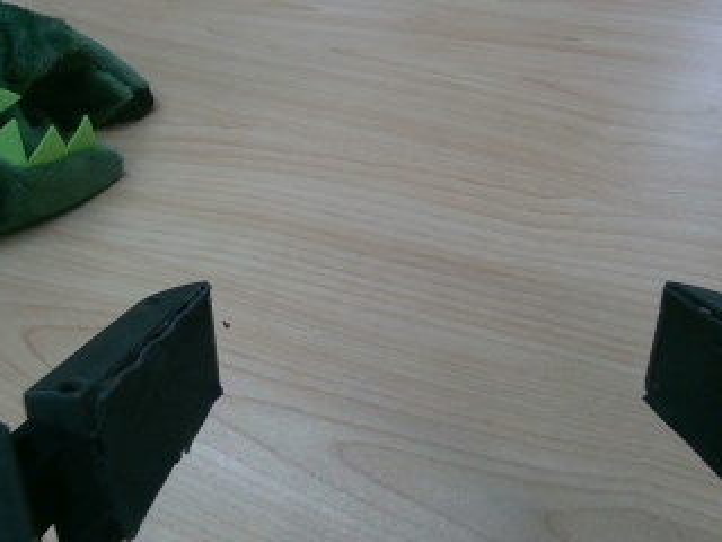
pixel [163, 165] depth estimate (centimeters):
23.2
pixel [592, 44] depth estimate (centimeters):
28.7
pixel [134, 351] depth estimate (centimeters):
7.1
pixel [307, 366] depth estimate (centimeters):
15.8
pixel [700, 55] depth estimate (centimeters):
27.3
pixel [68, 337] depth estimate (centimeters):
17.1
